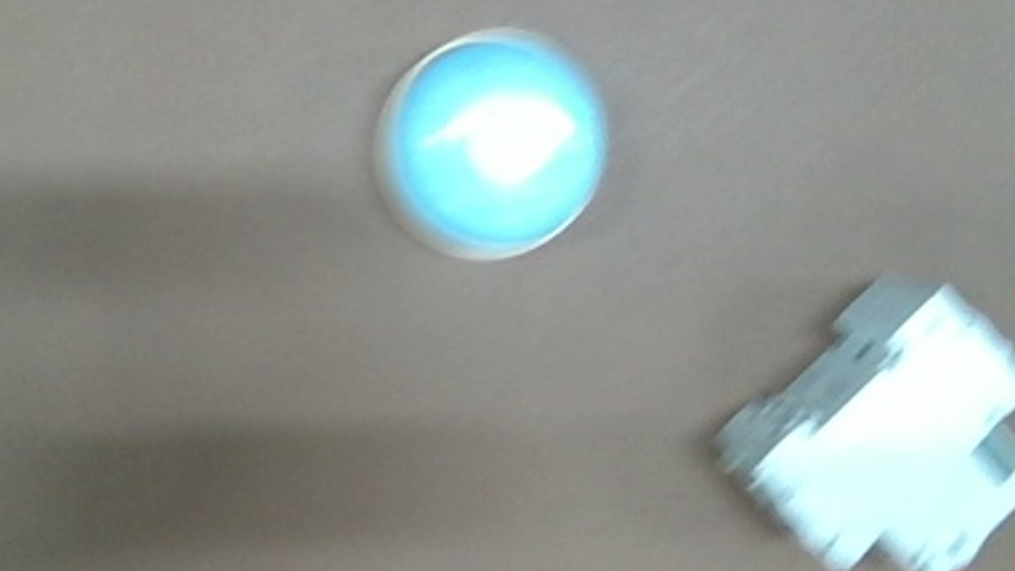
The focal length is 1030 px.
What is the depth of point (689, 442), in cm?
31.9
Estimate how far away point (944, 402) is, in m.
0.291
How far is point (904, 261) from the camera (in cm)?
32.4
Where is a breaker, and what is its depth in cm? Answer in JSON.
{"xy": [888, 458], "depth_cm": 29.0}
